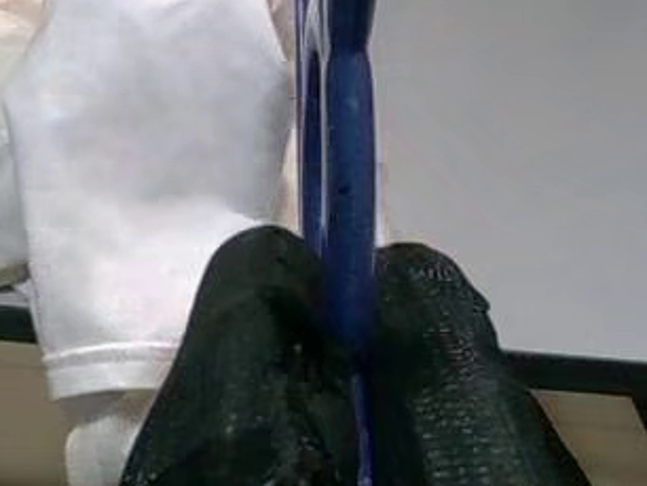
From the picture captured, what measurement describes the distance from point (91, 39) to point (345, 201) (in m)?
0.236

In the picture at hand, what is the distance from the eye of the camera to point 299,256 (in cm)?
8.2

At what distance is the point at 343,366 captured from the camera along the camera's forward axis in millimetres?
76

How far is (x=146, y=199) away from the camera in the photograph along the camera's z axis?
0.945ft

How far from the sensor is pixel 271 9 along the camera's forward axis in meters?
0.322

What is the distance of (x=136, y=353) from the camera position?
0.262m

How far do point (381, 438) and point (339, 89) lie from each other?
32mm

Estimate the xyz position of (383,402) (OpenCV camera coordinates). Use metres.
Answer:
(0.005, 0.013, 0.071)

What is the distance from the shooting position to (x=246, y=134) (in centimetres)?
29.9

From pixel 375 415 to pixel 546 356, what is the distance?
0.839ft

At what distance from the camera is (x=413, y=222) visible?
387 millimetres

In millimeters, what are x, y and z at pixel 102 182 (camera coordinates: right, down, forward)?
(-75, -20, 284)

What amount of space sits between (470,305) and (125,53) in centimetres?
23.7

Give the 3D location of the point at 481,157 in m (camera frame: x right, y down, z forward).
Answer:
(0.081, -0.045, 0.455)

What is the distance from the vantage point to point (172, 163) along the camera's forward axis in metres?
0.291

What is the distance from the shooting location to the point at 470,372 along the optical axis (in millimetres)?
70
